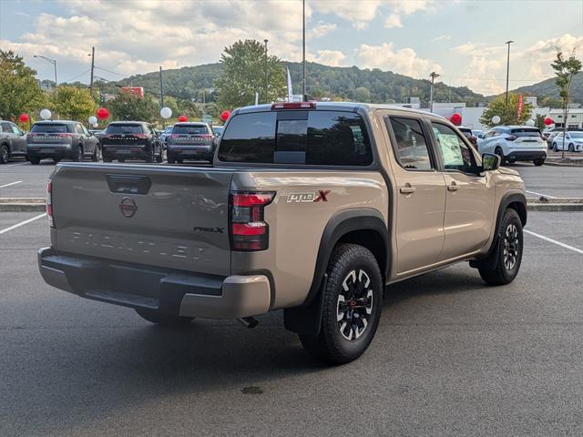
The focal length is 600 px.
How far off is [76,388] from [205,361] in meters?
0.92

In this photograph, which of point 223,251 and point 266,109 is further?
point 266,109

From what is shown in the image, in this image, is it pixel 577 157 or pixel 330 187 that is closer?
pixel 330 187

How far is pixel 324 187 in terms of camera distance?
4.02 metres

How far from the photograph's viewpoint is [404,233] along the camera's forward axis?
491 cm

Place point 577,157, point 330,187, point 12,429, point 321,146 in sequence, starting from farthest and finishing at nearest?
point 577,157 > point 321,146 > point 330,187 > point 12,429

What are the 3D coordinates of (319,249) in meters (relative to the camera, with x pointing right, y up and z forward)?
(0.18, -0.21, 3.98)

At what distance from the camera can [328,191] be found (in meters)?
4.04

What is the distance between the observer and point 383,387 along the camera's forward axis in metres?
3.95

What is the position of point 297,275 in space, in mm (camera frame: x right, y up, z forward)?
(38, -363, 3818)

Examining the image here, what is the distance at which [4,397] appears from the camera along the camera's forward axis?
3.75m

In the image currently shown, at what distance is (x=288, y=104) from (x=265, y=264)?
6.65ft

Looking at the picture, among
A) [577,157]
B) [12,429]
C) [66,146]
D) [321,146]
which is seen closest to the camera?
[12,429]

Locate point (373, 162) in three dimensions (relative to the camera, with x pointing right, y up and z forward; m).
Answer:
(0.65, 0.44, 4.75)

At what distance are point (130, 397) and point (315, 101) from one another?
2.99 m

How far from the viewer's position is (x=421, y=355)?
4.52 meters

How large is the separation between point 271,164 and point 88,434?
2731mm

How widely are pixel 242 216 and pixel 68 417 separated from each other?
1544mm

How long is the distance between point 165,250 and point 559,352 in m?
3.07

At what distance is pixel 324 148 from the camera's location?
502 cm

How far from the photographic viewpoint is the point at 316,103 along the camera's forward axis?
16.6ft

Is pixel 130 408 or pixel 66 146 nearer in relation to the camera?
pixel 130 408

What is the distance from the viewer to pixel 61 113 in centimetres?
5159
